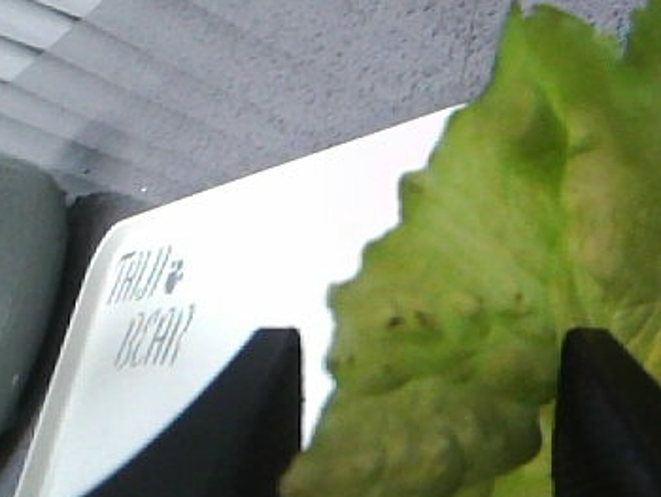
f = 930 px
What is the direct line distance between the surface at x=365, y=324 and the surface at x=99, y=269? Answer in inches.
Answer: 19.6 inches
When you look at this photo, can you tell me which of the two, the surface at x=495, y=373 or the surface at x=99, y=269, is positioned farther away from the camera that took it?
Answer: the surface at x=99, y=269
In this picture, how far from the camera is the surface at x=365, y=324? Answer in inches.
Answer: 4.3 inches
nearer the camera? the surface at x=342, y=416 or the surface at x=218, y=29
Answer: the surface at x=342, y=416
Report the depth value at the surface at x=320, y=68. Answer in inches.
Answer: 18.1 inches
what depth is the surface at x=331, y=352 at
Answer in inches.
Answer: 4.3 inches
